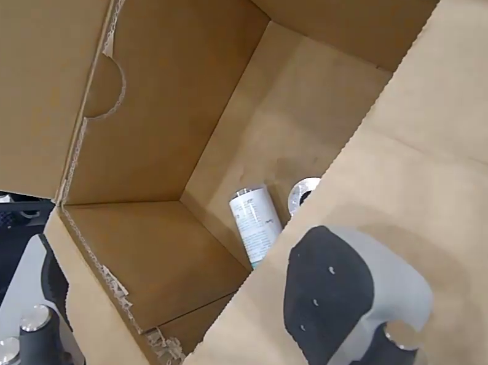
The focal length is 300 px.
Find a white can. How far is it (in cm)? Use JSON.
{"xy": [255, 231], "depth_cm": 27.4}
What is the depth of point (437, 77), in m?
0.09
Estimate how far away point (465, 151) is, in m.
0.09
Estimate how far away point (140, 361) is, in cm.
20.3
